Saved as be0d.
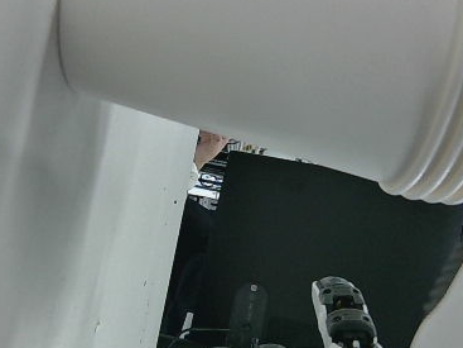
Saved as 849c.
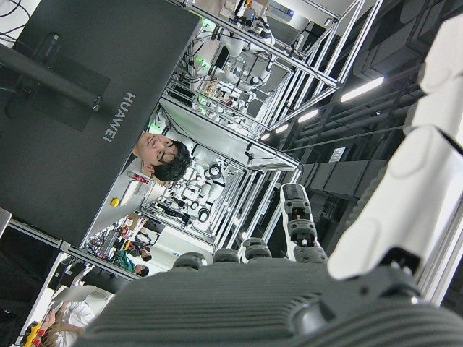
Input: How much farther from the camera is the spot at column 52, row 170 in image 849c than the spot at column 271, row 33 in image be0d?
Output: 51 centimeters
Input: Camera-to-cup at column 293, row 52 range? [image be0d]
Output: 15 centimeters
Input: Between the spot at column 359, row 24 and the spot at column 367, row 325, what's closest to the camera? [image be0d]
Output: the spot at column 359, row 24
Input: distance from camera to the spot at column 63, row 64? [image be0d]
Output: 18 centimeters
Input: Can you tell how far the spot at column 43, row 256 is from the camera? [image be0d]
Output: 19 centimeters
